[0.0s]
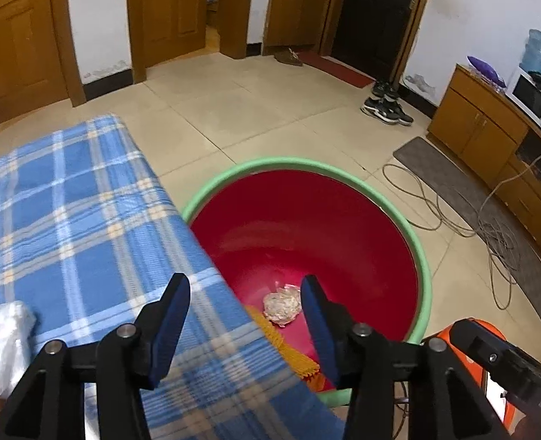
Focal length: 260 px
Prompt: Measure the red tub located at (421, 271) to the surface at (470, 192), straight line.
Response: 1.52 m

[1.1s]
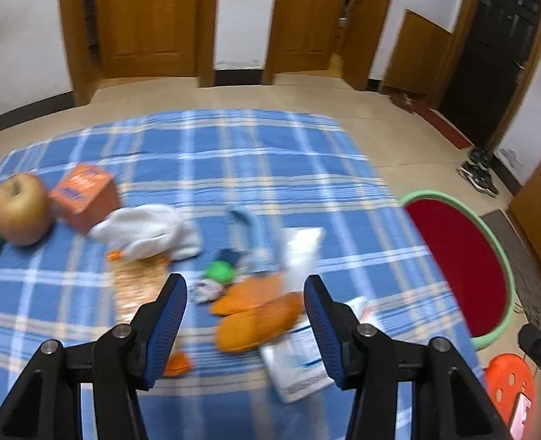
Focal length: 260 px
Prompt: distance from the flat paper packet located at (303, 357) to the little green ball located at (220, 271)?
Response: 0.08 m

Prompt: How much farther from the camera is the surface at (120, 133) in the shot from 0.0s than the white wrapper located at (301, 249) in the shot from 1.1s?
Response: 0.05 m

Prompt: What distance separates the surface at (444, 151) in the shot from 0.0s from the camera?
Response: 1.46 m

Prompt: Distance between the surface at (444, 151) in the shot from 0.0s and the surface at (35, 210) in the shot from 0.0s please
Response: 1.96 m

